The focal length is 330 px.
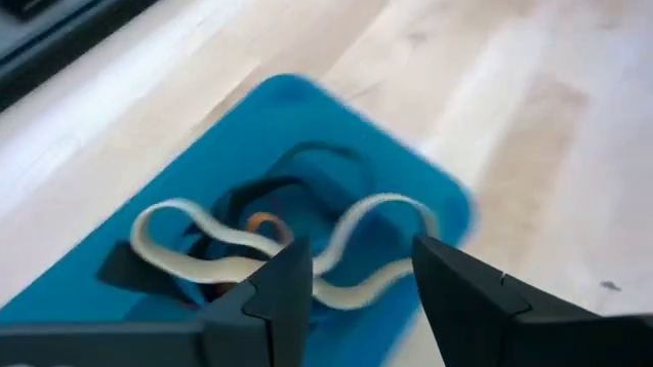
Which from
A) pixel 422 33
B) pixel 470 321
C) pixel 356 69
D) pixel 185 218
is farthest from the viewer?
pixel 422 33

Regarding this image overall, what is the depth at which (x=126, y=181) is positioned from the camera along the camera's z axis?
0.215 metres

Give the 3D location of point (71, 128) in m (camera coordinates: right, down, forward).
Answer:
(-0.175, -0.038, 0.227)

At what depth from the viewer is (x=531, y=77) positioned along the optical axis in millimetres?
274

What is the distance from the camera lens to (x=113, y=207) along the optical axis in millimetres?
207

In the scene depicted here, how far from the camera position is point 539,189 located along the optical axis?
0.232 m

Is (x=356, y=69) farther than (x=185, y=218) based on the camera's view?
Yes

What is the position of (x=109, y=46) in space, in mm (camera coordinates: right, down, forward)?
(-169, -106, 258)

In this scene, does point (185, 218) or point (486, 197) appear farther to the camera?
point (486, 197)

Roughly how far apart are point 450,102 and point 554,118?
0.084 meters

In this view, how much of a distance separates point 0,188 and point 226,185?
0.456ft

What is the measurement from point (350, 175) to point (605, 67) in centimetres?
25.8

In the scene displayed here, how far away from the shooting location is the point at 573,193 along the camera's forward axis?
0.233 metres

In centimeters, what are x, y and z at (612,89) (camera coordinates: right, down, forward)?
(24.1, -7.9, 27.5)

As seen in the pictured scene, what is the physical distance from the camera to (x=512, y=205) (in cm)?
22.6

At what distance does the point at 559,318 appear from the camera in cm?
5.5

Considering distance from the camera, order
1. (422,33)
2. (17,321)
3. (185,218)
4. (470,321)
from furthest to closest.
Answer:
(422,33)
(185,218)
(17,321)
(470,321)

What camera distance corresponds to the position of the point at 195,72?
0.253 m

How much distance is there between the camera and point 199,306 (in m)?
0.185

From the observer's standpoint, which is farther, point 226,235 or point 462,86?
point 462,86

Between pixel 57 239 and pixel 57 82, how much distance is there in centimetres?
12.1

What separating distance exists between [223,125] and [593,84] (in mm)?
301
